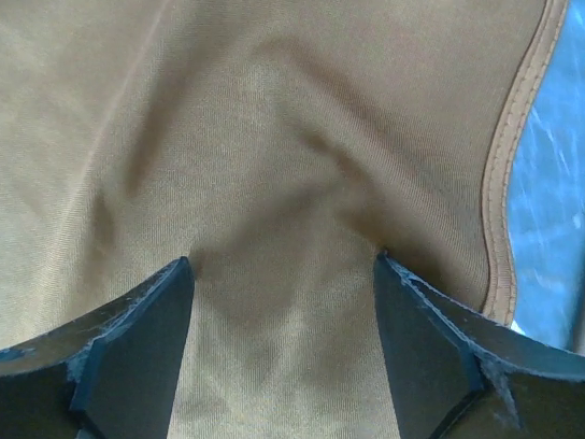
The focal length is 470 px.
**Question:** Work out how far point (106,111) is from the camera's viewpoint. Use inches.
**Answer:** about 5.9in

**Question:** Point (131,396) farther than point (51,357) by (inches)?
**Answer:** about 0.8in

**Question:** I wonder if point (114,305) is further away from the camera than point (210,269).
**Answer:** nope

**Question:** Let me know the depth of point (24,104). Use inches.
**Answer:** about 6.0in

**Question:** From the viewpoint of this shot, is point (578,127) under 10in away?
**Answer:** yep

